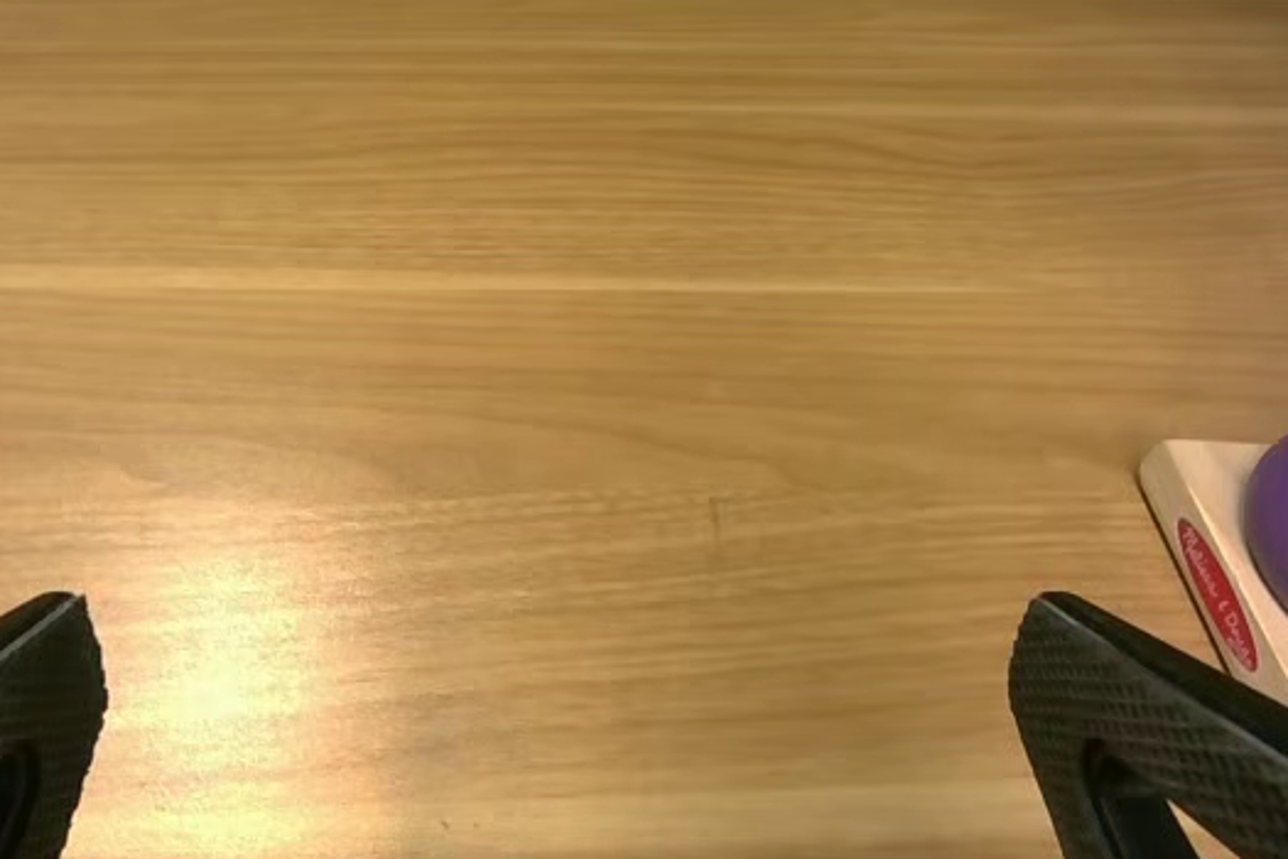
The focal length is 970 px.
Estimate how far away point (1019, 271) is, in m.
0.329
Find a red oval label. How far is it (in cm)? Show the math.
Location: (1222, 607)
Opposite edges: (1178, 520), (1253, 669)
Span in pixels = √((1253 − 1178)² + (669 − 520)²) = 167 px
Physical span ≈ 3.8 cm
Depth = focal length × physical span ÷ span in pixels = 970 × 3.8 ÷ 167 = 22.1 cm
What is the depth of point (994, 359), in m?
0.298
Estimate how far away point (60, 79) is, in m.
0.381
